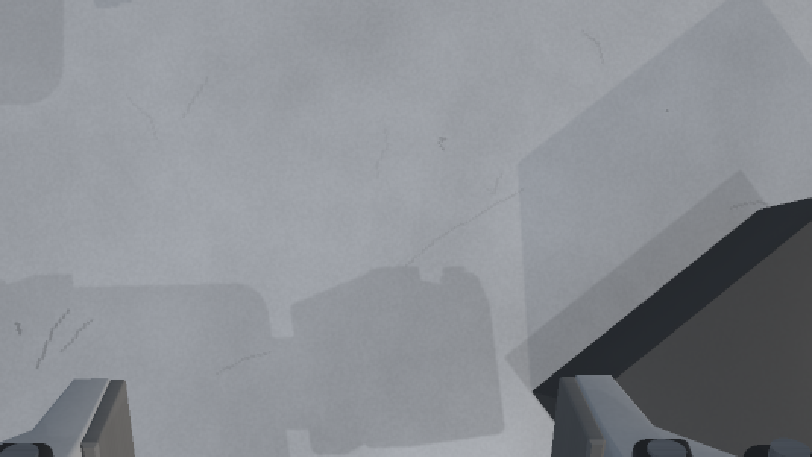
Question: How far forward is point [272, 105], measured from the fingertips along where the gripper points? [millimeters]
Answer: ~88 mm.

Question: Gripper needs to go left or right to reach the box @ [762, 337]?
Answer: Right.

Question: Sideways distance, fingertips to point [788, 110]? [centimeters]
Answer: Right 10.5 cm.

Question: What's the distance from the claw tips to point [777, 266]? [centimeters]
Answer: ~10.0 cm.

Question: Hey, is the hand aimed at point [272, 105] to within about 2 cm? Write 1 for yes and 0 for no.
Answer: 0

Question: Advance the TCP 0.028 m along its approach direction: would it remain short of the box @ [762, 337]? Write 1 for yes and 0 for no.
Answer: 1

